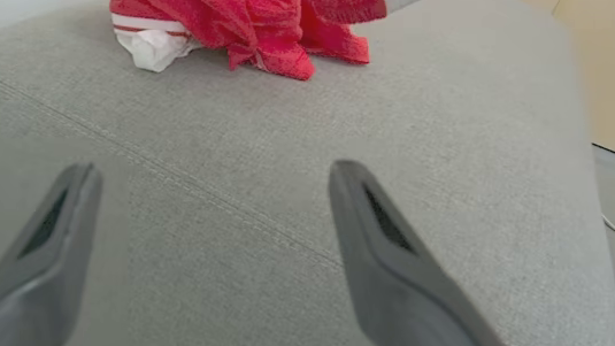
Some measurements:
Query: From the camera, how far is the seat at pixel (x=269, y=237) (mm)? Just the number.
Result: 360
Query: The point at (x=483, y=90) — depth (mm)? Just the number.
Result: 559
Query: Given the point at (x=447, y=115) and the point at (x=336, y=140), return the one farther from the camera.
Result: point at (x=447, y=115)
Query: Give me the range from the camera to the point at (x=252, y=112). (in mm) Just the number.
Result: 420
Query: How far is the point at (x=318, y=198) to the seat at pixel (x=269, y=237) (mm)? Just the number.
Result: 44
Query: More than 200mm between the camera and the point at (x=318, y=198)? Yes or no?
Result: Yes.
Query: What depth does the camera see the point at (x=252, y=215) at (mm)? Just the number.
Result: 364
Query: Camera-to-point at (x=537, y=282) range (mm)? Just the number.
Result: 386
